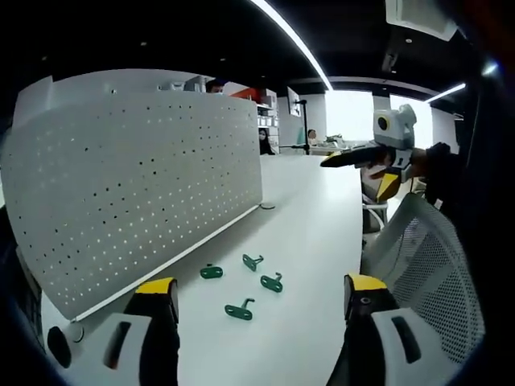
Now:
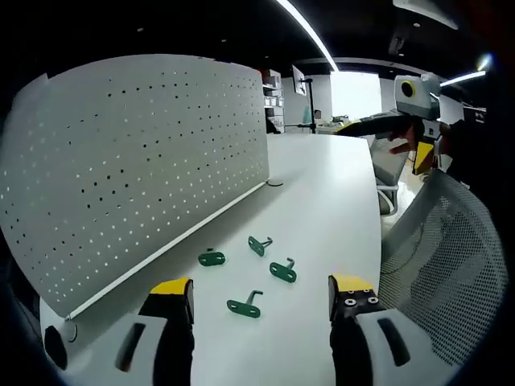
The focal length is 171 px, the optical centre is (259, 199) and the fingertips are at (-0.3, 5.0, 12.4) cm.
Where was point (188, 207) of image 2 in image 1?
[190, 227]
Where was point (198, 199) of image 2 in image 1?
[199, 221]
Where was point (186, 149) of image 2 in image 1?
[186, 174]
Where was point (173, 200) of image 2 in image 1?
[176, 221]
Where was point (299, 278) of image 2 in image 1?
[285, 289]
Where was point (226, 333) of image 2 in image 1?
[224, 332]
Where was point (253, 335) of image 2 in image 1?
[247, 336]
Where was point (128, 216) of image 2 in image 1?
[133, 236]
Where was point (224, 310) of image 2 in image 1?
[222, 314]
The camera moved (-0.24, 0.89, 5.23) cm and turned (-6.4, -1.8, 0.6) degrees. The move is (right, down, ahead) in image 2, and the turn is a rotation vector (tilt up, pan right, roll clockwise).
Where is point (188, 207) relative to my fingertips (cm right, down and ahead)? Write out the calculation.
Match in image 1: (190, 227)
Lens distortion: small
With the camera's turn undone = (190, 227) rotated by (6.4, 1.8, -0.6) degrees = (197, 208)
Disparity in x = 197 − 188 = 9 px, too small to triangulate
Depth ≈ 33.4 cm
Right of the camera ≈ -14.7 cm
Down from the camera ≈ 1.6 cm
From the fingertips = (right, down, depth) − fingertips = (-14.7, 1.6, 33.4) − (-0.3, 5.0, 12.4) = (-14.4, -3.4, 21.0) cm
Between the fingers? no
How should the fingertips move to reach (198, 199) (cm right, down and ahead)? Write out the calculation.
Match in image 1: (199, 221)
Lens distortion: small
With the camera's turn undone = (199, 221) rotated by (6.4, 1.8, -0.6) degrees = (206, 202)
Disparity in x = 206 − 198 = 8 px, too small to triangulate
Depth ≈ 35.3 cm
Right of the camera ≈ -13.2 cm
Down from the camera ≈ 0.1 cm
From the fingertips = (right, down, depth) − fingertips = (-13.2, 0.1, 35.3) − (-0.3, 5.0, 12.4) = (-12.9, -4.9, 22.9) cm
Between the fingers? no
